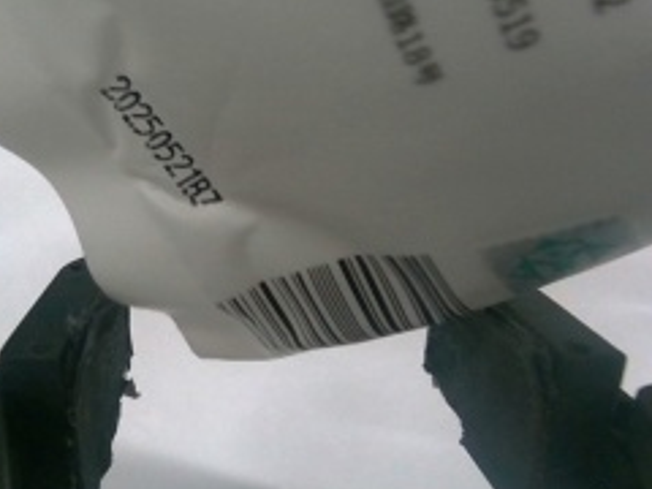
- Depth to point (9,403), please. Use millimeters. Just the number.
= 68
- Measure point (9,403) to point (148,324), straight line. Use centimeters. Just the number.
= 11.7
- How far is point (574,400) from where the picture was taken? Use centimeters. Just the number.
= 7.7
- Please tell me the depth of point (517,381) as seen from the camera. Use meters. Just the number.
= 0.080
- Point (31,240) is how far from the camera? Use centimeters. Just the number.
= 21.7
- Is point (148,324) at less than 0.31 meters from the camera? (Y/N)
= Y.
